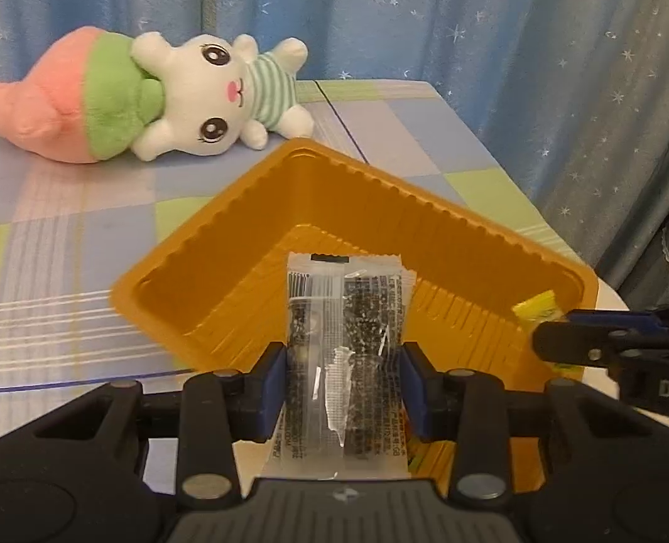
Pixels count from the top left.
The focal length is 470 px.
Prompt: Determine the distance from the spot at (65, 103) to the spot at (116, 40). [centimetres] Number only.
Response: 8.7

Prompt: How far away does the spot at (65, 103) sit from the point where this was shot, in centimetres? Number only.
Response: 34.8

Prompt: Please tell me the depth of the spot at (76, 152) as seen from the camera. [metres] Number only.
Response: 0.387

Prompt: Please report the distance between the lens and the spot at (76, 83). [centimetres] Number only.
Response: 35.0

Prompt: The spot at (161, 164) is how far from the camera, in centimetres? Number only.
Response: 44.4

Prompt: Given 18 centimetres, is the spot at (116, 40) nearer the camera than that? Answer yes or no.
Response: No.

